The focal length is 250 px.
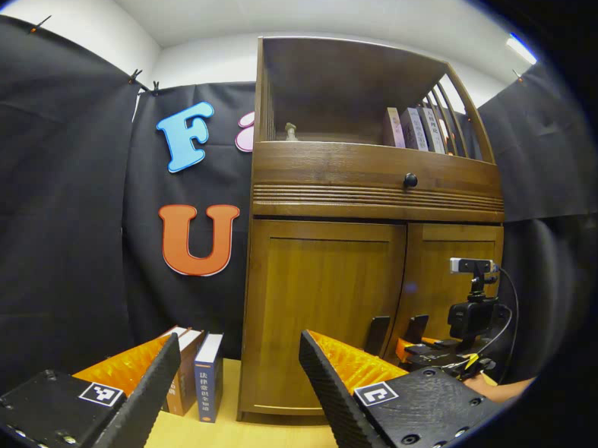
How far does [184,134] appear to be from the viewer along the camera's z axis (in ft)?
2.656

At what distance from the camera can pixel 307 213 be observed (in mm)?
378

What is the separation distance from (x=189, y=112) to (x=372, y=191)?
33.12 inches

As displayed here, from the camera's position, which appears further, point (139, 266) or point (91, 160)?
point (139, 266)

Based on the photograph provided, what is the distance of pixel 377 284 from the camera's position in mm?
385

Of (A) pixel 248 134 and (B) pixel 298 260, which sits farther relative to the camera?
(A) pixel 248 134

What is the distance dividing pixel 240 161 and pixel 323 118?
35.2 centimetres

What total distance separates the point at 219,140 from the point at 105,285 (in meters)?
0.722

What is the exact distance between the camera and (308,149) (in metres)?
0.390

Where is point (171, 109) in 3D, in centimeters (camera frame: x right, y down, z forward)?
(-50.8, -56.2, 81.7)

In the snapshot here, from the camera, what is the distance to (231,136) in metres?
0.848

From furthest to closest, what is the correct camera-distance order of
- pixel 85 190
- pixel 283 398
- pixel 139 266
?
pixel 139 266
pixel 85 190
pixel 283 398

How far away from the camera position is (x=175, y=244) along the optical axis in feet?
2.535

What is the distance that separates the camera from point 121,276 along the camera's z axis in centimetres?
64.0

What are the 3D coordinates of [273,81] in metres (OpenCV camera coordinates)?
(-0.055, -0.516, 0.652)

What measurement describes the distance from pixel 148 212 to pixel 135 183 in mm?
141

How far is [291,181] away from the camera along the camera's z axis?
0.382 m

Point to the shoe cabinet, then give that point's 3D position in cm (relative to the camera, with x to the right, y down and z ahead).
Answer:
(371, 181), at (12.3, -8.0, 39.2)
